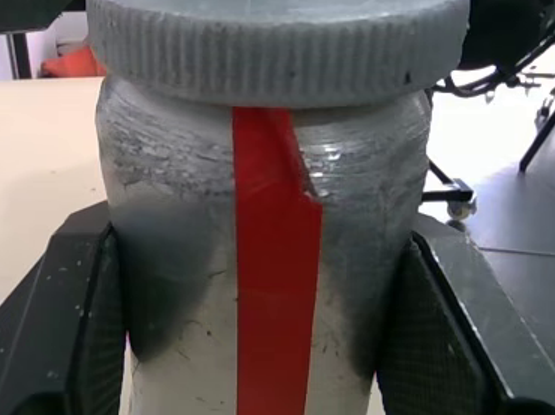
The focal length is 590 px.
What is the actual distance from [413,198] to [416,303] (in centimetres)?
1.3

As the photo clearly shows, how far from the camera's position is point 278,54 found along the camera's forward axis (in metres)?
0.061

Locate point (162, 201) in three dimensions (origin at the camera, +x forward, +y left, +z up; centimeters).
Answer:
(6.9, 1.4, 0.1)

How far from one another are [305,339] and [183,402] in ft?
0.070

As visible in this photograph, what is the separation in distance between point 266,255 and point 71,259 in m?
0.025

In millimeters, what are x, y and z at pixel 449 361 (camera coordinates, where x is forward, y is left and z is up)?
(69, -19, -17)

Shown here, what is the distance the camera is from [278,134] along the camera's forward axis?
6.4 cm

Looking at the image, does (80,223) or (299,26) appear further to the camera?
(80,223)

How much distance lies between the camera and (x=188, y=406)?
0.274 feet

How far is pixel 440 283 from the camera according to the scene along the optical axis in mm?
75

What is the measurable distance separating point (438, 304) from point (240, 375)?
0.087 ft

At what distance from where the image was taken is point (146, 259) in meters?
0.076

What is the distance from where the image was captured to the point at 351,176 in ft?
0.224

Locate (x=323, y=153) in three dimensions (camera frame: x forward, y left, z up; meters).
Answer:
(0.066, -0.005, 0.006)

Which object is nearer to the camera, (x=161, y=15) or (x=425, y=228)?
(x=161, y=15)

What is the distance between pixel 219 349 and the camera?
77 mm

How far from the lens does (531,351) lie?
6.6cm

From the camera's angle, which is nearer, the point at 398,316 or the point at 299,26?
the point at 299,26

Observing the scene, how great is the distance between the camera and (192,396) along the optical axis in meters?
0.082
